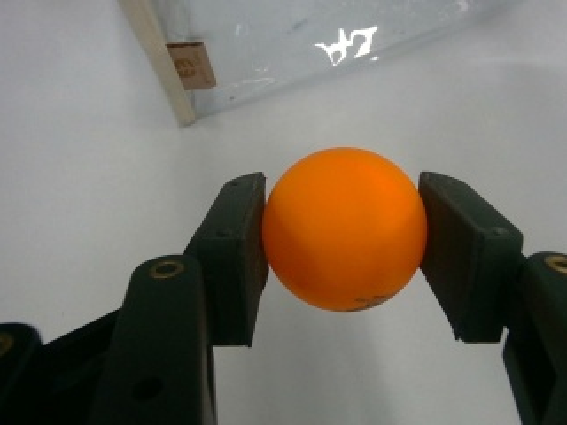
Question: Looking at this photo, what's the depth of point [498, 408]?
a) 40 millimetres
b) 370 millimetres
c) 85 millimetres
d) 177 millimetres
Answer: d) 177 millimetres

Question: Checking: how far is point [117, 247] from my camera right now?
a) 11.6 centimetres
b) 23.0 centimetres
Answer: b) 23.0 centimetres

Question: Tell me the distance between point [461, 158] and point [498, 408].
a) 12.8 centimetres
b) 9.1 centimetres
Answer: a) 12.8 centimetres

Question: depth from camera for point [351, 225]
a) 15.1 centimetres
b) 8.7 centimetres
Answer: b) 8.7 centimetres

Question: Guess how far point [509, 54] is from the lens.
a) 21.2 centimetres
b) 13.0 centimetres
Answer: a) 21.2 centimetres

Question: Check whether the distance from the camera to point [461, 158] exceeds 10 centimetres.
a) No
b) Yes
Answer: b) Yes

